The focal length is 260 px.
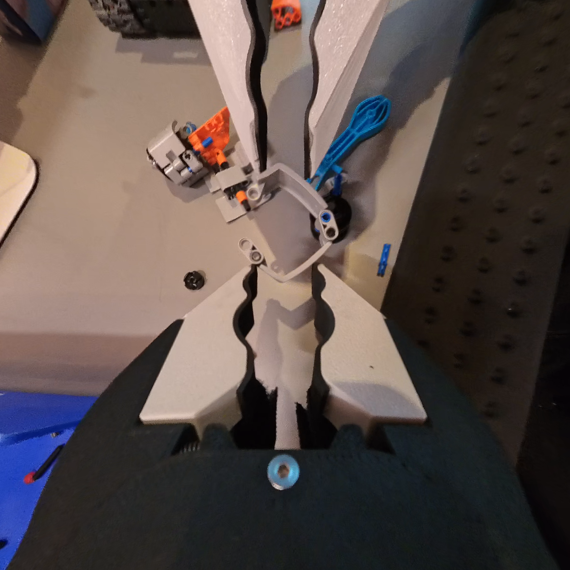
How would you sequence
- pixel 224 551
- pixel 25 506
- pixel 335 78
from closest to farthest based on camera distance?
1. pixel 224 551
2. pixel 335 78
3. pixel 25 506

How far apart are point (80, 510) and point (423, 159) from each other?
26.0cm

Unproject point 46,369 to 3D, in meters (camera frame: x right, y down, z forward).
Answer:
(-0.202, 0.072, 0.216)

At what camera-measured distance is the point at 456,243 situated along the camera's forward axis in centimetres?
17.4

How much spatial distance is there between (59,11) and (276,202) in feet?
1.08

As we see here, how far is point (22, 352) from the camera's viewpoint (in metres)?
0.22

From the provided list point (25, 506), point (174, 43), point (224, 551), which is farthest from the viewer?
point (174, 43)

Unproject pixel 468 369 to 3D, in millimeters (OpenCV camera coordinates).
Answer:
(115, 53, 160)

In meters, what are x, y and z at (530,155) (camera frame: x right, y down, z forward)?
(0.167, -0.088, 0.177)

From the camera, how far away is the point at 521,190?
17.4cm

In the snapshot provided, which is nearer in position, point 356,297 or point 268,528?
point 268,528

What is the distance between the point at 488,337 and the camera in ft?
0.53

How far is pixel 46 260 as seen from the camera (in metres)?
0.23

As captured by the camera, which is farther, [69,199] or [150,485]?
[69,199]

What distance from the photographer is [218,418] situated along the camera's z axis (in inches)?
2.58

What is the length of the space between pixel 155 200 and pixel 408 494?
10.15 inches

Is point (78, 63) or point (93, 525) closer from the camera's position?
point (93, 525)

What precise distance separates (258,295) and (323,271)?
93 millimetres

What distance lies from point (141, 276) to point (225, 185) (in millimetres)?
105

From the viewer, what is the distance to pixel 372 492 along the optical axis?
0.04 metres

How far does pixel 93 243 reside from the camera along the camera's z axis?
0.760 ft

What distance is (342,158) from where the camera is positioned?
216 mm

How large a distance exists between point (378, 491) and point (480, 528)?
0.02 metres
